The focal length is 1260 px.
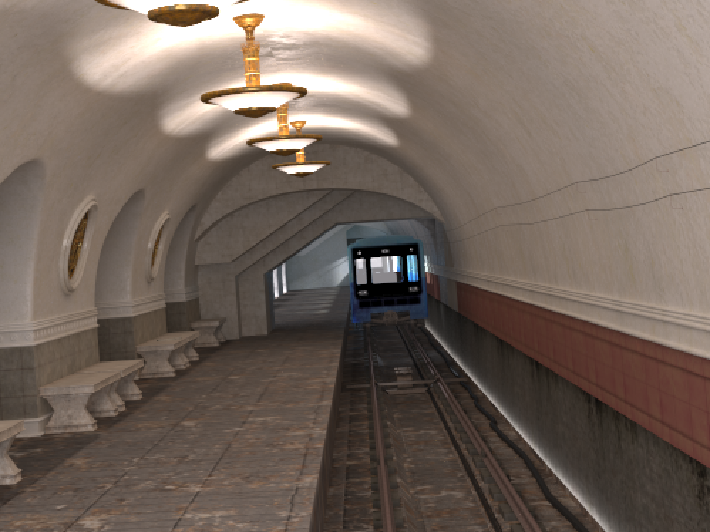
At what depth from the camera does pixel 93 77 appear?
38.1 ft

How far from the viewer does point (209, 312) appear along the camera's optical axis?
27767mm

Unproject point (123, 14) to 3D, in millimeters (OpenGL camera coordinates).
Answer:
(-1913, 2071, -10236)

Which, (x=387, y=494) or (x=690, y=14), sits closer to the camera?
(x=690, y=14)

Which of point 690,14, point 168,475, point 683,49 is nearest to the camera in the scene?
point 690,14

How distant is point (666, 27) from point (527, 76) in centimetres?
349

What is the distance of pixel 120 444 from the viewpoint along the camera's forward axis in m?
12.5

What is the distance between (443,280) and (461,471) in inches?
591

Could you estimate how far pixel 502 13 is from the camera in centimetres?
850

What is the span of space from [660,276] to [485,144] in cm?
572

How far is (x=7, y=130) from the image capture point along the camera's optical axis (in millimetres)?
10715

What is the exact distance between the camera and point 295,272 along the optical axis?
210ft

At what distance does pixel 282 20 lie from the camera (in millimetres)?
11978

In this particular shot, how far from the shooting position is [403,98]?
15609mm

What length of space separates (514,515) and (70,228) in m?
6.01

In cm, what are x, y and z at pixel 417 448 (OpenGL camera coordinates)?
(89, -261, -1832)

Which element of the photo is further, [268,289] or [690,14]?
[268,289]

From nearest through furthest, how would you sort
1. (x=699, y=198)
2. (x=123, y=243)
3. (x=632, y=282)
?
(x=699, y=198)
(x=632, y=282)
(x=123, y=243)

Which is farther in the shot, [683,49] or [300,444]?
[300,444]

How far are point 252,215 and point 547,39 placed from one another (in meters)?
19.1

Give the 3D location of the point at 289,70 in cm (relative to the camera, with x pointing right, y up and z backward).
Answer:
(-80, 239, -1532)

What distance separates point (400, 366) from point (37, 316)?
18.0m

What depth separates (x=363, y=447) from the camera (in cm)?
1799
